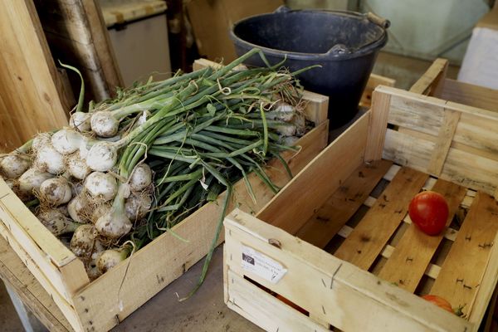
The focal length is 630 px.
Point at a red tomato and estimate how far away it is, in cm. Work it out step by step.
Pixel: (429, 212)
Edge pixels: (422, 192), (436, 234)
Apparent size = √((436 - 422)² + (234 - 192)²) = 44 px
True size ≈ 7.7 cm
Distance = focal length · true size / apparent size = 630 · 7.7 / 44 = 110.2 cm
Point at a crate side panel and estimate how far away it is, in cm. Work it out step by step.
Pixel: (318, 179)
Edge pixels: (275, 224), (368, 114)
Apparent size = √((368 - 275)² + (224 - 114)²) = 144 px
True size ≈ 25.3 cm
Distance = focal length · true size / apparent size = 630 · 25.3 / 144 = 110.7 cm
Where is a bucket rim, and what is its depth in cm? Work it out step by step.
Pixel: (312, 56)
Edge pixels: (231, 34), (387, 41)
Apparent size = √((387 - 231)² + (41 - 34)²) = 156 px
True size ≈ 29.9 cm
Distance = focal length · true size / apparent size = 630 · 29.9 / 156 = 120.8 cm
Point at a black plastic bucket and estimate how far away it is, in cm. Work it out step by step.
Pixel: (321, 48)
Edge pixels: (235, 23), (371, 68)
Apparent size = √((371 - 235)² + (68 - 23)²) = 143 px
True size ≈ 31.1 cm
Distance = focal length · true size / apparent size = 630 · 31.1 / 143 = 137.0 cm
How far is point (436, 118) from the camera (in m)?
1.174
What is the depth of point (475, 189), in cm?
119.2
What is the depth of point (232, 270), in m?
0.915
